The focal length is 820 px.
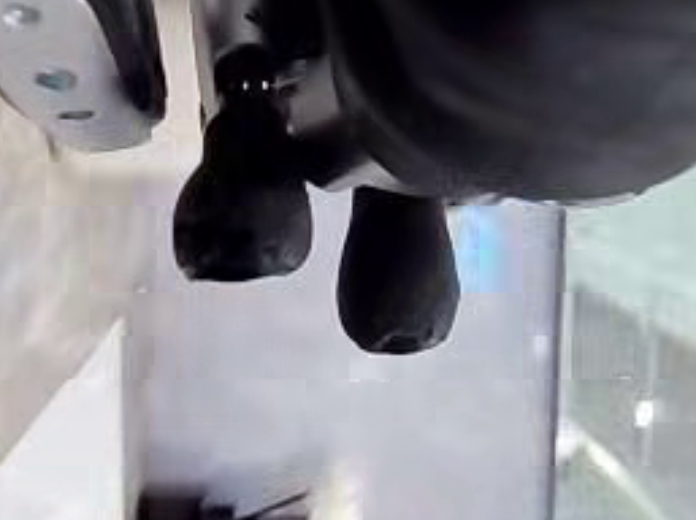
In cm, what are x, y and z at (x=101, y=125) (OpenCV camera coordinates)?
(-3.5, -1.9, 11.4)

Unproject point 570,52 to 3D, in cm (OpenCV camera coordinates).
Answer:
(1.5, -1.4, 5.5)

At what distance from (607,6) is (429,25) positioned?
0.013 m

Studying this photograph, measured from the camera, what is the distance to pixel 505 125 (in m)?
0.064

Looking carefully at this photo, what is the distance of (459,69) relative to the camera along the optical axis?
60 mm

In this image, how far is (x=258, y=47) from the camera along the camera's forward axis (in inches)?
4.62

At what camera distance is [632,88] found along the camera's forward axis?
0.188 ft

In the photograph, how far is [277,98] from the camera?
11.0 cm

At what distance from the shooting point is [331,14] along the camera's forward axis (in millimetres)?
69

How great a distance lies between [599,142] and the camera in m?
0.064

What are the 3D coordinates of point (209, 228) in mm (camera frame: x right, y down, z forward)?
(-17, -4, 103)

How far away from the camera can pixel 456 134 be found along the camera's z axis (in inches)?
2.68

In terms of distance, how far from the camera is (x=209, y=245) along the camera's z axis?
0.104 meters
